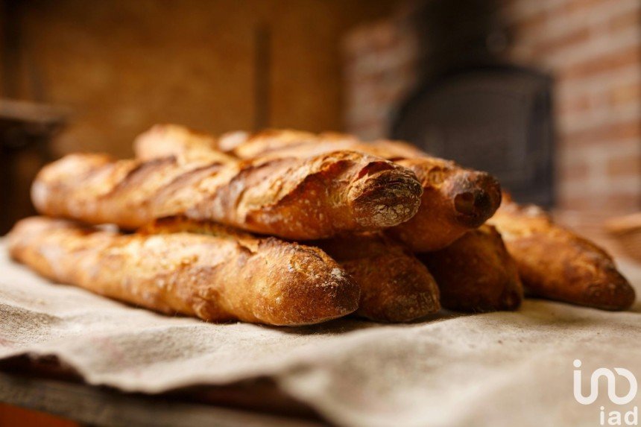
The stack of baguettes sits 25.6 inches from the camera.
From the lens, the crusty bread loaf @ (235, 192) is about 27.3 inches away.
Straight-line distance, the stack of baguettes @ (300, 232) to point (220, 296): 3.2 inches.
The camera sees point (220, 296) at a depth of 25.9 inches.
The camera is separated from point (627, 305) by 28.5 inches.
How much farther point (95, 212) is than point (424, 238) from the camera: 7.6 inches.
